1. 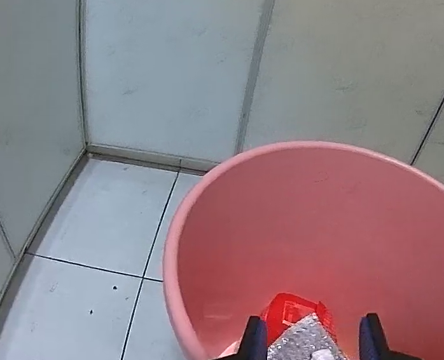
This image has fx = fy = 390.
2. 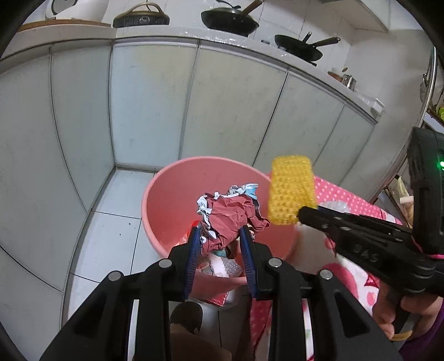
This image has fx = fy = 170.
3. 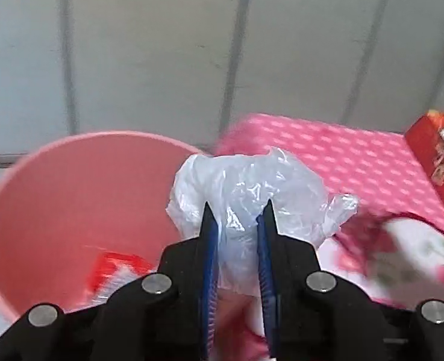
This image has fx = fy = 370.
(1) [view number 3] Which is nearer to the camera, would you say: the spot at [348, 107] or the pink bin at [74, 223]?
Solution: pink bin at [74, 223]
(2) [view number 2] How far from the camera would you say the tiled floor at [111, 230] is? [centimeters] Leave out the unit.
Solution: 61.3
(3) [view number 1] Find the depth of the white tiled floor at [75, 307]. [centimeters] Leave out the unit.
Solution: 67.1
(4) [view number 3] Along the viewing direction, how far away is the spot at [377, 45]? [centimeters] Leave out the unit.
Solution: 93.6
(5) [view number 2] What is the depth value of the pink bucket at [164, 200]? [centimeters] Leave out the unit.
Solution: 27.4
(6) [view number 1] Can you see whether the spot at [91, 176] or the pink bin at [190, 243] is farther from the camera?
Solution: spot at [91, 176]
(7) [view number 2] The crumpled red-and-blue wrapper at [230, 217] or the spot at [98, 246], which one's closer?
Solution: crumpled red-and-blue wrapper at [230, 217]
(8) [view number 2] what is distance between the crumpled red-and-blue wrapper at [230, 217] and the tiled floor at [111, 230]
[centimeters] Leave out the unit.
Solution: 69.2
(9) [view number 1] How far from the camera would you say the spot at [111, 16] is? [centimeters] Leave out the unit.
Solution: 72.8
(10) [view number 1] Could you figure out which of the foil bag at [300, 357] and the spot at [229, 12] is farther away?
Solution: spot at [229, 12]
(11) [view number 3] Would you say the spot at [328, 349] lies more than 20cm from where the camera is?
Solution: Nope.
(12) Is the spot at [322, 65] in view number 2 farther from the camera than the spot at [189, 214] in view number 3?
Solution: Yep.
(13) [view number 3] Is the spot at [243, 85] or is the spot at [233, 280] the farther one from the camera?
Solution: spot at [243, 85]
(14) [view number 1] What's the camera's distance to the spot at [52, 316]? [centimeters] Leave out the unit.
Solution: 65.1
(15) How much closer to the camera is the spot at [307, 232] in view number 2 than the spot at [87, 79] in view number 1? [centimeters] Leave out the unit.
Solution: 59.9
